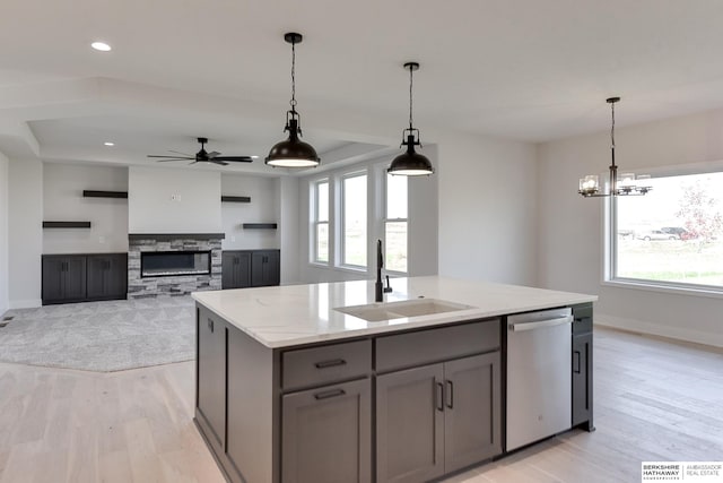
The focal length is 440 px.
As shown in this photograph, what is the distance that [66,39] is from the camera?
9.83ft

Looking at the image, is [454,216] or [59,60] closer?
[59,60]

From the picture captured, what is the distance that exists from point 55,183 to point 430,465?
833cm

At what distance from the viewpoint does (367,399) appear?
6.61ft

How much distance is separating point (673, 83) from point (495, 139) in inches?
99.3

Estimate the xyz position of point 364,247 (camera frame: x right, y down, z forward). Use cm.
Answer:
(5, 10, 786)

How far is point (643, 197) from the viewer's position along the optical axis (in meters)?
5.55

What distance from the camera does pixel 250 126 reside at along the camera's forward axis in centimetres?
562

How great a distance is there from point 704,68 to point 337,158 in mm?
5081

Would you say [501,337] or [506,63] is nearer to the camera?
[501,337]

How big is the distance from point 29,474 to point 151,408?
895mm

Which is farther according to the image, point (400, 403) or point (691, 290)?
point (691, 290)

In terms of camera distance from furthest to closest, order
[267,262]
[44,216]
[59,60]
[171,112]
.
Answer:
[267,262], [44,216], [171,112], [59,60]

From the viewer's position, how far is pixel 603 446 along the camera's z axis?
268 cm

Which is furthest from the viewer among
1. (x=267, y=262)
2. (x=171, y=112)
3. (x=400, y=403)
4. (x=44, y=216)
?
(x=267, y=262)

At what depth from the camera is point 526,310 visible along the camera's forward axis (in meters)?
2.54

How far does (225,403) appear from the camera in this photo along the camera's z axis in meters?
2.38

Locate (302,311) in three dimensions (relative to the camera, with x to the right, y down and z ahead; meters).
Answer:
(-0.31, 0.37, 2.32)

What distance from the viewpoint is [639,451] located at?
2.61m

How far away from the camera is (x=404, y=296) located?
289 cm

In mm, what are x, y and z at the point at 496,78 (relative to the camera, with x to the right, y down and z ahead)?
(1183, -1426, 3855)

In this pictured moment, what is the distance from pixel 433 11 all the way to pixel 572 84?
6.54 ft

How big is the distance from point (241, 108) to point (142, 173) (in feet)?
15.2
